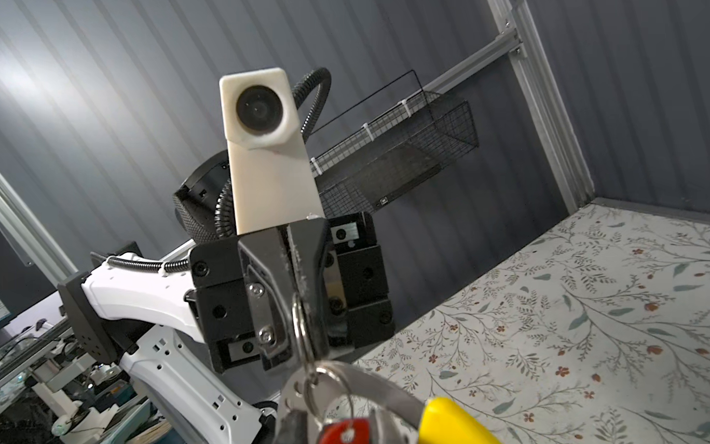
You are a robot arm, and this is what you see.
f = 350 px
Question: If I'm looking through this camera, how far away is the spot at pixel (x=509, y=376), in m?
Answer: Depth: 0.523 metres.

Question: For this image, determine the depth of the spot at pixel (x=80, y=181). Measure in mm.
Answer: 650 millimetres from the camera.

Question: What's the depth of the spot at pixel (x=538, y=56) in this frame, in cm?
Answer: 75.1 centimetres, roughly.

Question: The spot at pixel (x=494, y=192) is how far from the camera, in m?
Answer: About 0.820 metres from the camera.

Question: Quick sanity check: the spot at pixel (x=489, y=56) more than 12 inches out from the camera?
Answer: yes

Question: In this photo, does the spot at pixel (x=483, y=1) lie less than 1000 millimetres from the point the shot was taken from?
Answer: yes

